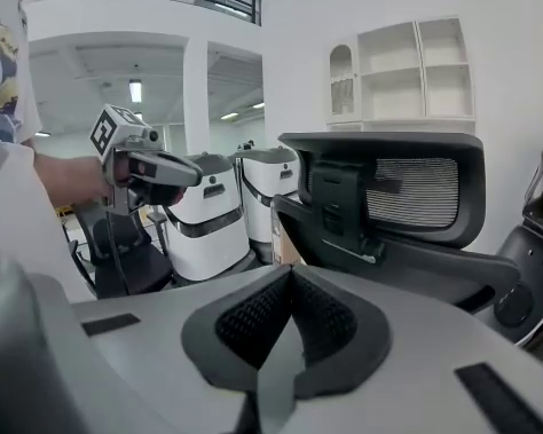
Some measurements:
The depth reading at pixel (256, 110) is 3.97 m.
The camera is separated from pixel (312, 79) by 1.33 m.
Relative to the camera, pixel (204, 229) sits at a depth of 1.21 m.
